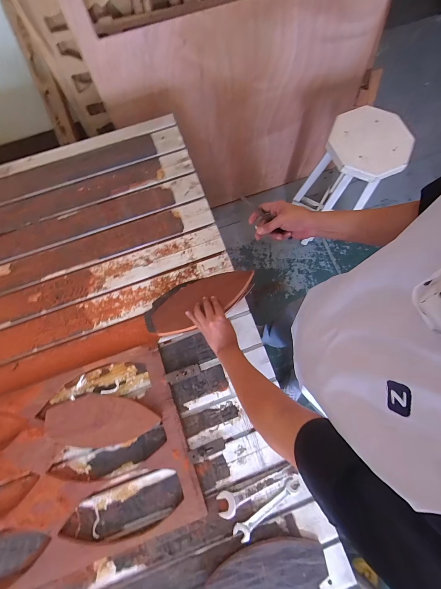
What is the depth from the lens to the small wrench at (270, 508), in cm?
63.2
